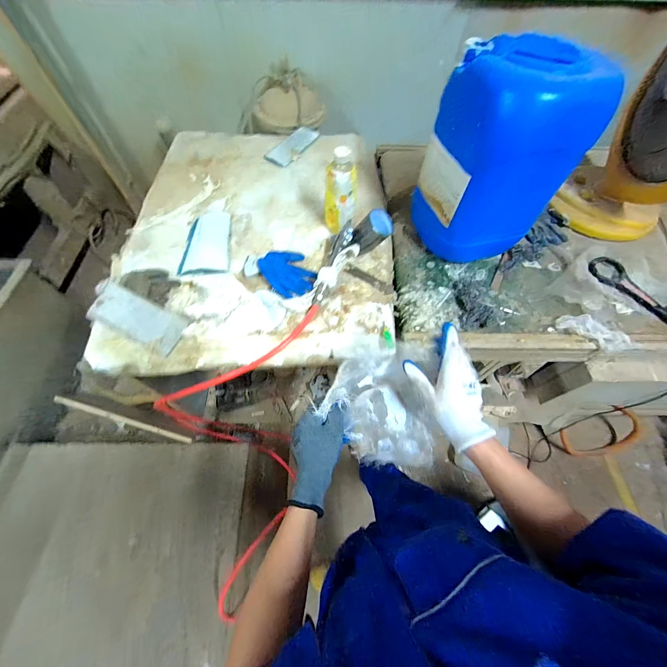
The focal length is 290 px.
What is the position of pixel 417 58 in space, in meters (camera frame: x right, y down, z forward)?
(0.381, -1.255, 1.327)

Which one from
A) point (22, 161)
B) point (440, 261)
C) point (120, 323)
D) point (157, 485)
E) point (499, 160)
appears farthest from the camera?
point (22, 161)

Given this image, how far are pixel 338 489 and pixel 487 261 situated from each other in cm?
106.8

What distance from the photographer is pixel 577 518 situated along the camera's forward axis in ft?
1.12

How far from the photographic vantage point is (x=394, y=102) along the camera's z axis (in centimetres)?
152.1

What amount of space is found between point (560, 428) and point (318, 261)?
4.609ft

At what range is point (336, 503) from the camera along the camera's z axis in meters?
1.24

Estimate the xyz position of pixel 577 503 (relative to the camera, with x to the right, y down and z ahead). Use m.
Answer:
(1.133, 0.789, 1.351)

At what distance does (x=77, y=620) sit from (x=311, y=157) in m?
1.75

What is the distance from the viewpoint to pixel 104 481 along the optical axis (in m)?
1.15

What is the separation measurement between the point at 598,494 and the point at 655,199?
1279mm

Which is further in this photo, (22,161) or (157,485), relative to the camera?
(22,161)

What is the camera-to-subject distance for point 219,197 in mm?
964

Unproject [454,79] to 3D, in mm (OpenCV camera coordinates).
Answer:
(251, -529, 605)

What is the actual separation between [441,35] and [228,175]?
1.10 meters

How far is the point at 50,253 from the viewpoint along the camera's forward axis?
1.66 meters

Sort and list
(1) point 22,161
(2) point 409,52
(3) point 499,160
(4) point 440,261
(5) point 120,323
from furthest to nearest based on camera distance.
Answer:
(1) point 22,161
(2) point 409,52
(4) point 440,261
(5) point 120,323
(3) point 499,160

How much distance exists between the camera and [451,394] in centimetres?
39.9

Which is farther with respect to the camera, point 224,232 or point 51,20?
point 51,20

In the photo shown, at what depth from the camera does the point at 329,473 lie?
0.42 m

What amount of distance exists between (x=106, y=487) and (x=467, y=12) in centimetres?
232.9

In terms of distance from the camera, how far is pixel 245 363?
68.6cm

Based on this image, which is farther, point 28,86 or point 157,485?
point 28,86
